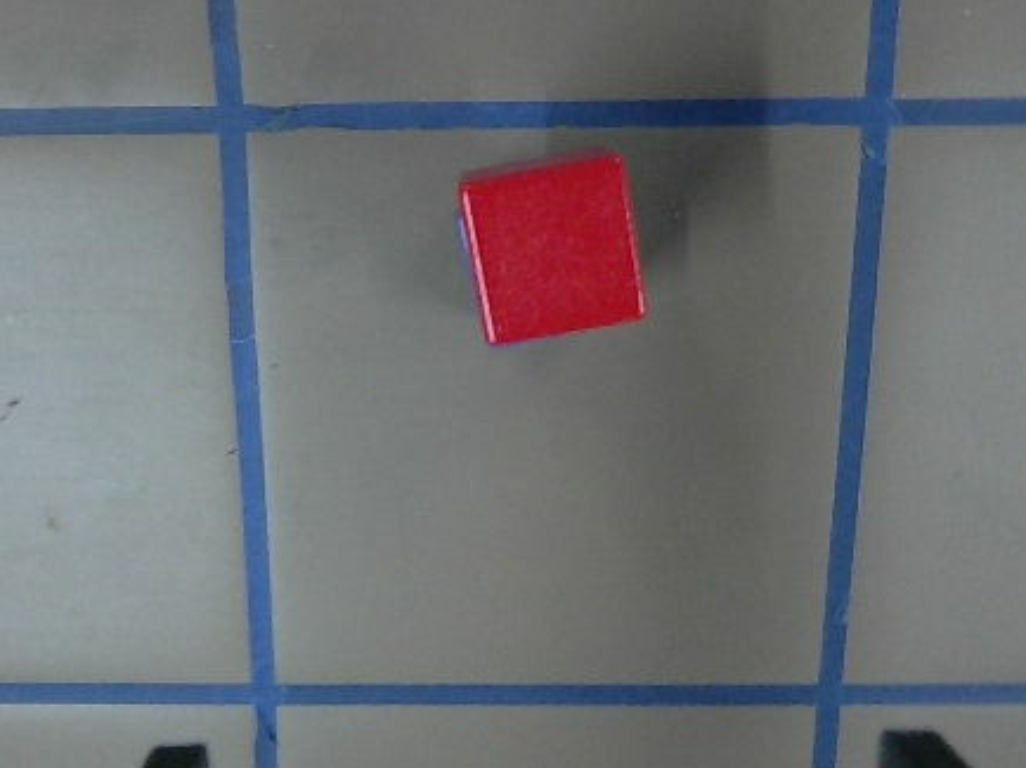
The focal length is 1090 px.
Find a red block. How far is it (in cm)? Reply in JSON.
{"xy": [549, 223], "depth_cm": 36.5}
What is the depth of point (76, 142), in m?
0.411
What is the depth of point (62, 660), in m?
0.464
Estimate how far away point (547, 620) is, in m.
0.455
